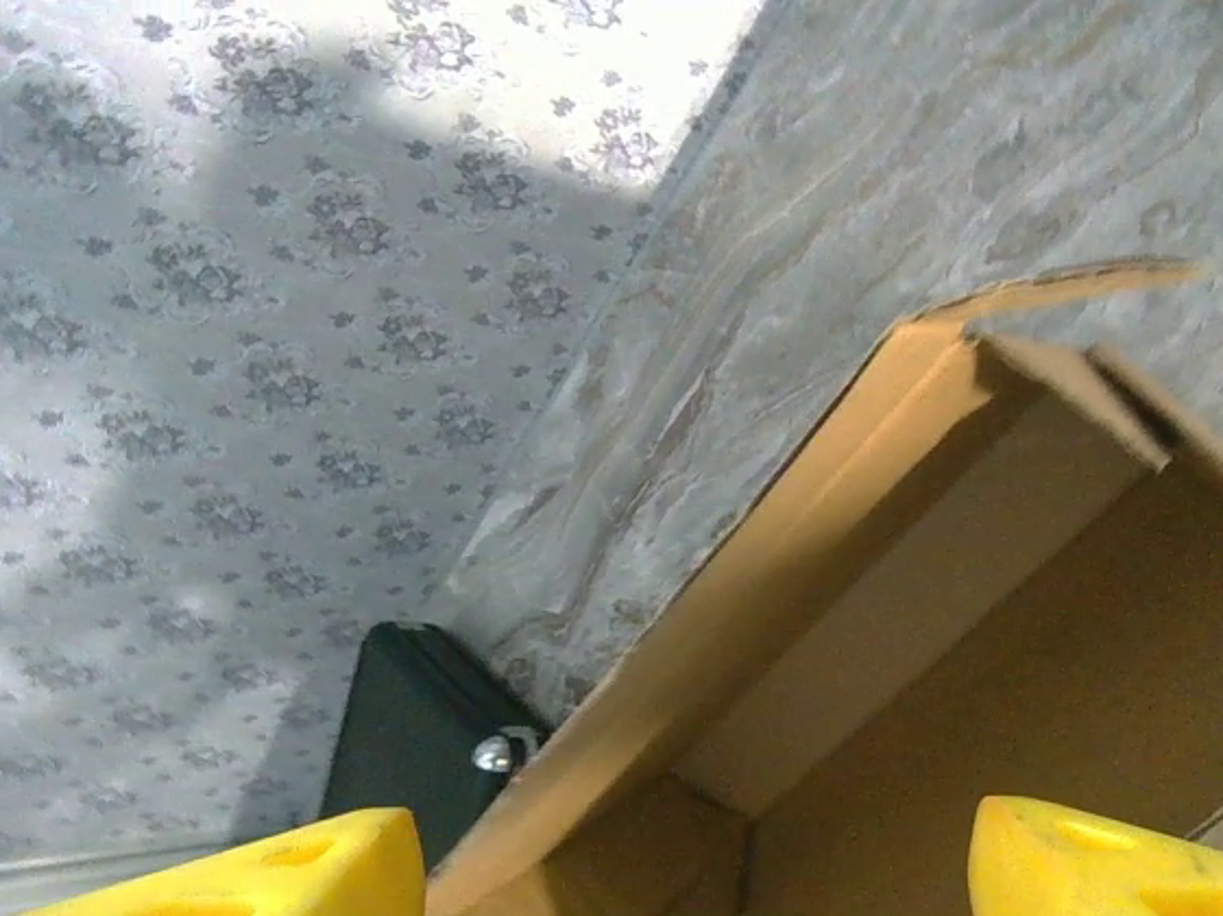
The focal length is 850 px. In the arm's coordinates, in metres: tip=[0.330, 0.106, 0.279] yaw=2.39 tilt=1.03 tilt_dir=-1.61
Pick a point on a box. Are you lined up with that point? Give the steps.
Box: pixel (1012, 579)
Going straight down, the gripper lands at: (1168, 791)
Offset right in the image ≈ -0.085 m
Offset up in the image ≈ 0.075 m
Image right, in the arm's axes = (cos(yaw), sin(yaw)) = (cos(2.39), sin(2.39)) = (-0.731, 0.683)
Image up, in the arm's axes = (-sin(yaw), cos(yaw)) = (-0.683, -0.731)
Move = offset right × image right + offset up × image up = -0.085 × (-0.731, 0.683) + 0.075 × (-0.683, -0.731) = (0.011, -0.113) m
Target = tip + move = (0.330, 0.106) + (0.011, -0.113) = (0.341, -0.007) m
Distance to move = √(0.011² + (-0.113)²) = 0.114 m
Lined up (within 0.02 m)? 0.114 ≥ 0.02, so no
